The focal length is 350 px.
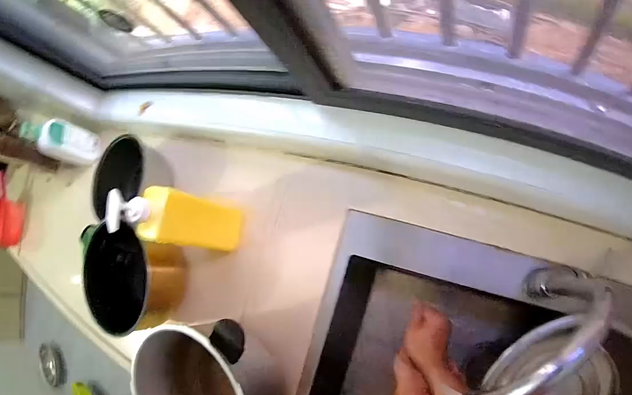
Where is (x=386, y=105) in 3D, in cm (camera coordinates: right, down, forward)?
(9.7, -13.0, 47.7)

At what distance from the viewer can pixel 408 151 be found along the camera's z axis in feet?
1.64

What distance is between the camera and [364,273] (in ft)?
2.43

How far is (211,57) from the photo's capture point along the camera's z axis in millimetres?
737

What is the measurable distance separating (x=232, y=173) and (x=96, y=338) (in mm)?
589

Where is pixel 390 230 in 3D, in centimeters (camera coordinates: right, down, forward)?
(12.3, 5.4, 57.0)

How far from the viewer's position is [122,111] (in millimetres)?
823

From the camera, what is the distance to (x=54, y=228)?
96.5 centimetres

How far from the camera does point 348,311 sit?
749mm

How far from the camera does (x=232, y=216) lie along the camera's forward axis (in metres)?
0.60

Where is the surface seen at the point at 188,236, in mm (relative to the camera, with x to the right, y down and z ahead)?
(-203, 57, 528)

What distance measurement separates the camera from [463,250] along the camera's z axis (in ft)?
1.73

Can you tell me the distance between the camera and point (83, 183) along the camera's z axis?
3.011 ft
